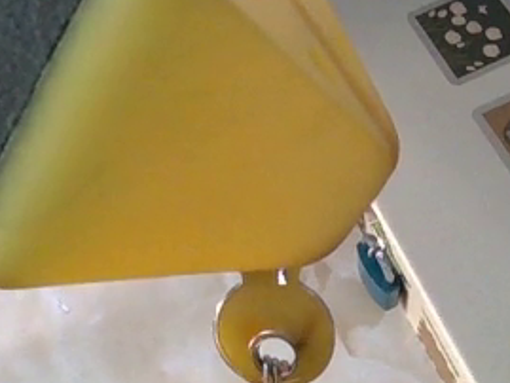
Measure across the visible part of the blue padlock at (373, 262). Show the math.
Actual span ≈ 3.3 cm
Opposite edges: (360, 238), (396, 305)
Span in the image = √((396 − 360)² + (305 − 238)²) = 76 px
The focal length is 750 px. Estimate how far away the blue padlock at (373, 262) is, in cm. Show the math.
Depth = focal length × actual span ÷ span in the image = 750 × 3.3 ÷ 76 = 32.6 cm
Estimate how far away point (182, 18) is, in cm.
5.3
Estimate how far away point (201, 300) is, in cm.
34.1
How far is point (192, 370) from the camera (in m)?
0.325
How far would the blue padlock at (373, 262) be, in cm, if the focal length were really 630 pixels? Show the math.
Depth = focal length × actual span ÷ span in the image = 630 × 3.3 ÷ 76 = 27.4 cm
